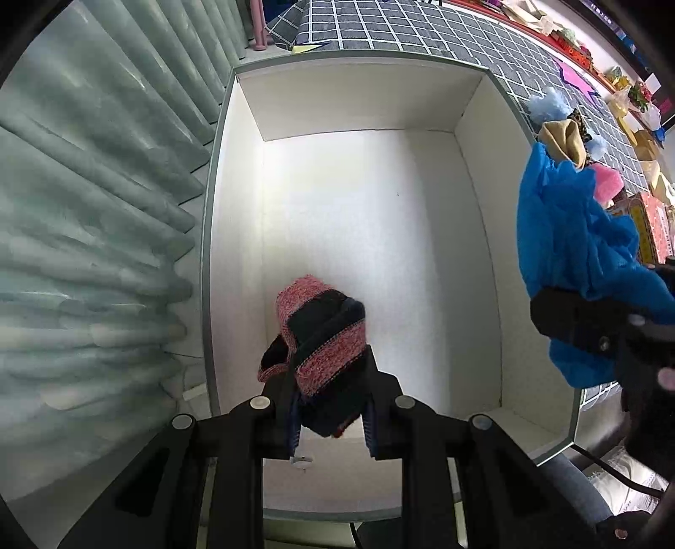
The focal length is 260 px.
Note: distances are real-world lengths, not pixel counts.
[INFO] Euclidean distance the spot at column 541, row 191 to the spot at column 431, row 350: 15.1 cm
[INFO] Euclidean distance the spot at column 519, row 390 to the spot at column 342, row 116: 27.9 cm
[INFO] Euclidean distance the spot at column 288, row 263 to the spot at column 295, row 201: 5.5 cm
